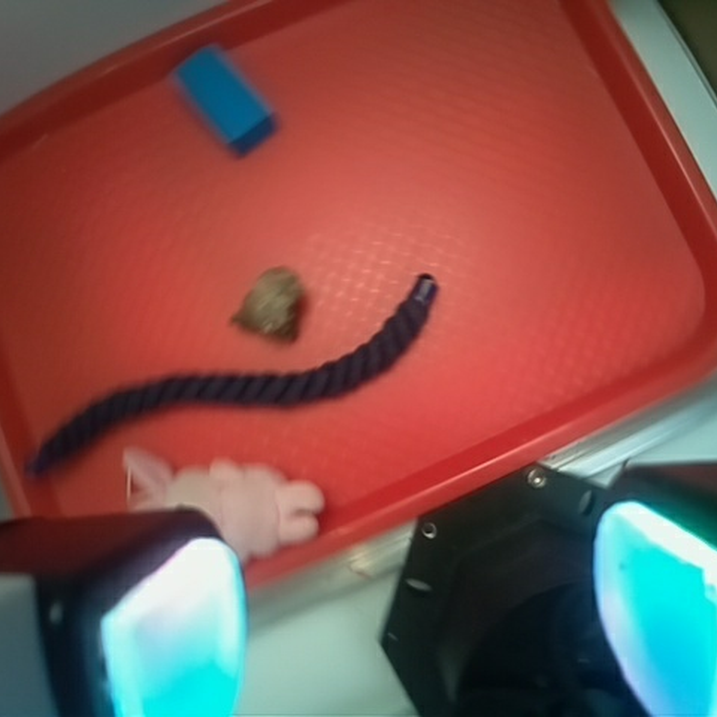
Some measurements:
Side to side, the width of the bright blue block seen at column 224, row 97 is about 31 mm.
